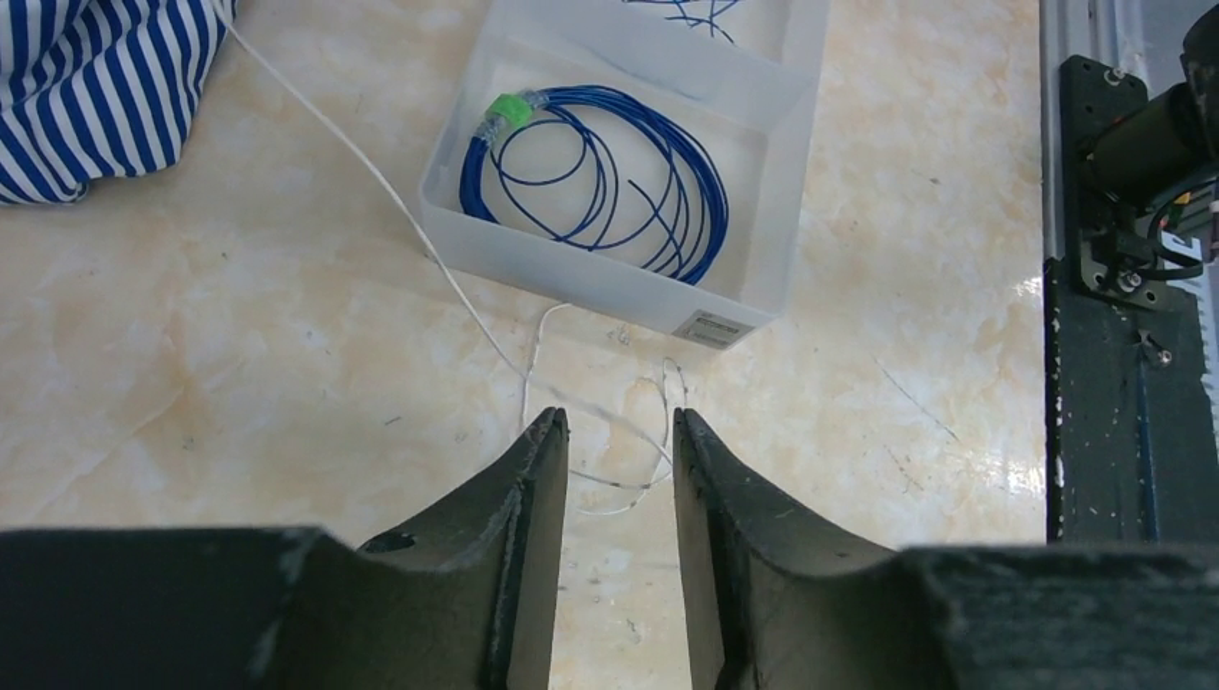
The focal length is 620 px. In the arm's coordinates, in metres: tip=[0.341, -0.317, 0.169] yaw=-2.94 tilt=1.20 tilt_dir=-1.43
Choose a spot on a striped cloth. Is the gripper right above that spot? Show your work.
Striped cloth: at (104, 58)
Going straight down, the gripper lands at: (567, 489)
Error right in the picture ~ -0.210 m
Error up in the picture ~ 0.172 m
Picture right, in the arm's axes = (cos(yaw), sin(yaw)) = (cos(-2.94), sin(-2.94)) = (-0.980, -0.200)
Picture up, in the arm's axes = (-sin(yaw), cos(yaw)) = (0.200, -0.980)
Move = error right * picture right + error up * picture up = -0.210 * (-0.980, -0.200) + 0.172 * (0.200, -0.980) = (0.240, -0.127) m
Goal = tip + move = (0.341, -0.317) + (0.240, -0.127) = (0.581, -0.444) m
Distance to move = sqrt(0.240**2 + (-0.127)**2) = 0.272 m
Lined up (within 0.02 m)? 0.272 >= 0.02, so no
